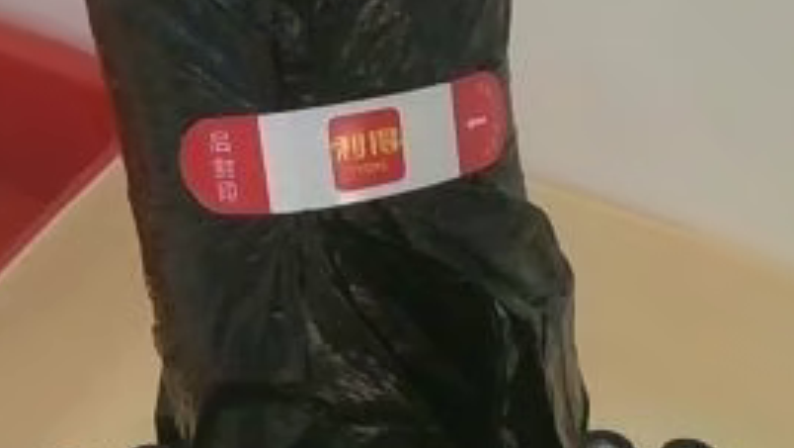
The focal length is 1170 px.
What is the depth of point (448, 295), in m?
0.117
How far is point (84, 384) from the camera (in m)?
0.358
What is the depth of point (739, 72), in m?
0.331
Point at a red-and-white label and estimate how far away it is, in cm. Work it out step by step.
Pixel: (327, 155)
Edge pixels: (185, 176), (507, 123)
Span in pixels = √((507 - 185)² + (176 - 123)²) = 326 px
Real span ≈ 3.3 cm
Distance = focal length · real span / span in pixels = 1170 · 3.3 / 326 = 11.8 cm
